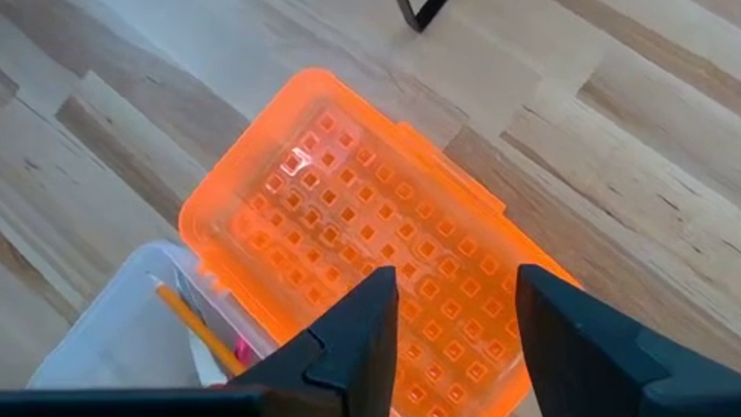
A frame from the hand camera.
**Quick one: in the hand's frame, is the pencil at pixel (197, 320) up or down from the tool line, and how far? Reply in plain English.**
Measured in the wrist cam image, the pencil at pixel (197, 320)'s vertical distance from the end effector's aim line is 115 millimeters down.

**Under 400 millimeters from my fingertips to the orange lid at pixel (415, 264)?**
Yes.

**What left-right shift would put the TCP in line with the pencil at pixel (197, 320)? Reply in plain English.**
The side-to-side move that centers the gripper on the pencil at pixel (197, 320) is 143 millimeters left.

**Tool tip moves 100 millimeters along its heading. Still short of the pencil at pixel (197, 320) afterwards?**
Yes.

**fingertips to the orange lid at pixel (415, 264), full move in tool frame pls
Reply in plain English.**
The fingertips will meet the orange lid at pixel (415, 264) after a gripper-frame move of 11 millimeters left, 83 millimeters down and 168 millimeters forward.

